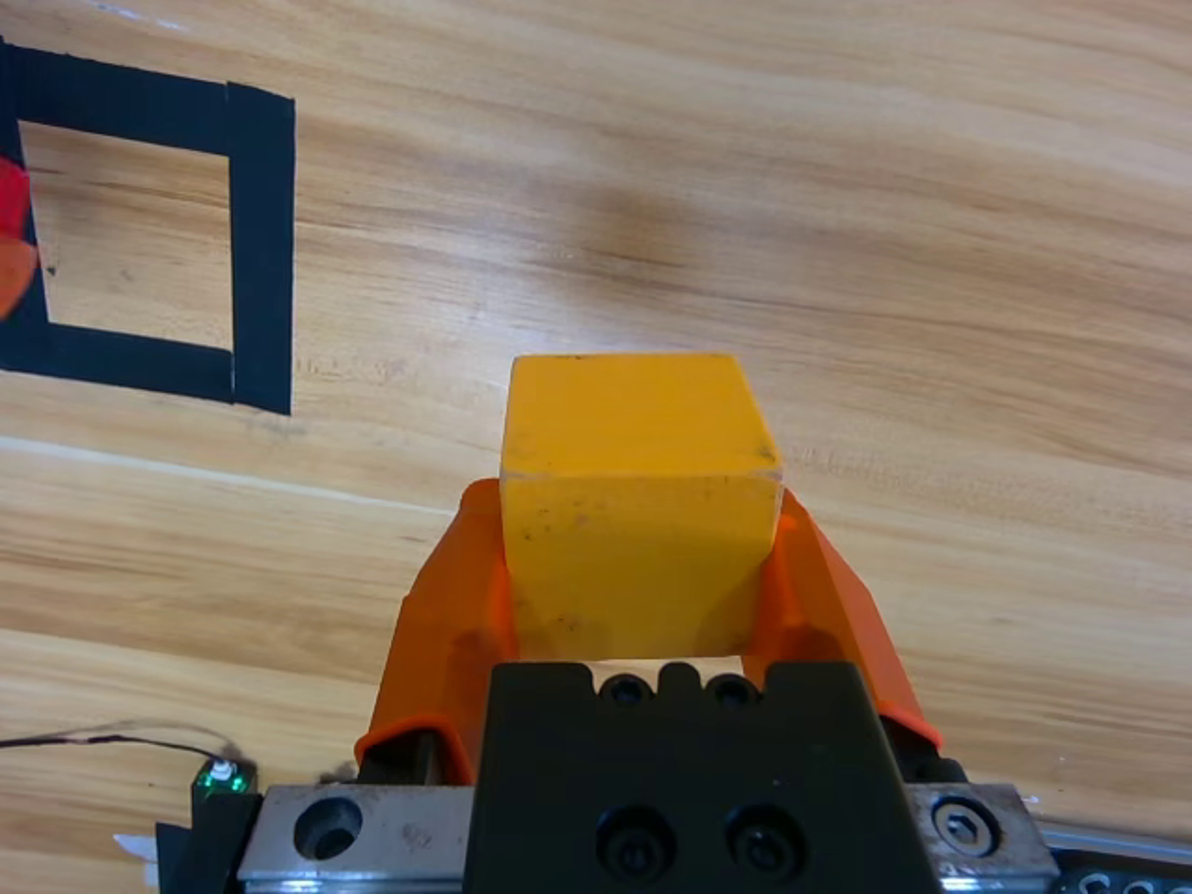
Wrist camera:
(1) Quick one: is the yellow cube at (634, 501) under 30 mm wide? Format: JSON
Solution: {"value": false}
